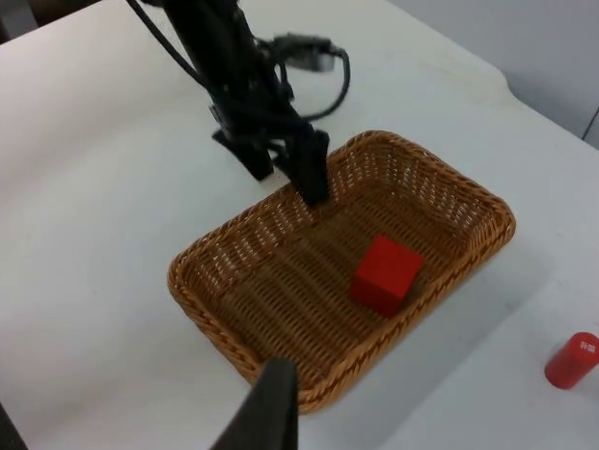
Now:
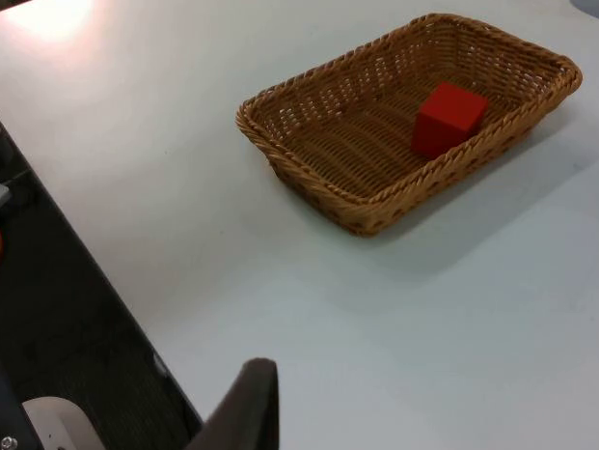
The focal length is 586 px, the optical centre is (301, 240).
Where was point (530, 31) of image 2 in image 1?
[468, 127]
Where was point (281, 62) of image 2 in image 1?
[215, 167]
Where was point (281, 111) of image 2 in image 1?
[215, 258]
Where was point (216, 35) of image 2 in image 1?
[145, 129]
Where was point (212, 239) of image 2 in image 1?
[147, 415]
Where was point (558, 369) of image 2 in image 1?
out of view
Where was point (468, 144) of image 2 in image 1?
[404, 318]
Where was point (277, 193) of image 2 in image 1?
[214, 349]
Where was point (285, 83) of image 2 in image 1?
[220, 229]
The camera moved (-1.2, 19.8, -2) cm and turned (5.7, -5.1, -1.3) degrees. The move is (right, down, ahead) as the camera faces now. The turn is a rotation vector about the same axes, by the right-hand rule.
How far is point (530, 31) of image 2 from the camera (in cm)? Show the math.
In image 1: (468, 127)
Lens distortion: small
With the camera's turn undone = (468, 127) rotated by (-5.7, 5.1, 1.3) degrees = (525, 189)
Shift in y = 189 - 31 = 158 px
Pixels from centre = 189 - 240 = -51 px
Depth = (focal length * move down - pixels from centre * move ahead) / shift = (586 * 19.8 - (-51) * (-2)) / 158 = (11602.8 - 102) / 158 = 11500.8 / 158 = 72.8 cm
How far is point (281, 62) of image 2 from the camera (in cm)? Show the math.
In image 1: (215, 167)
Lens distortion: small
With the camera's turn undone = (215, 167) rotated by (-5.7, 5.1, 1.3) degrees = (269, 225)
Shift in y = 225 - 62 = 163 px
Pixels from centre = 225 - 240 = -15 px
Depth = (focal length * move down - pixels from centre * move ahead) / shift = (586 * 19.8 - (-15) * (-2)) / 163 = (11602.8 - 30) / 163 = 11572.8 / 163 = 71.0 cm
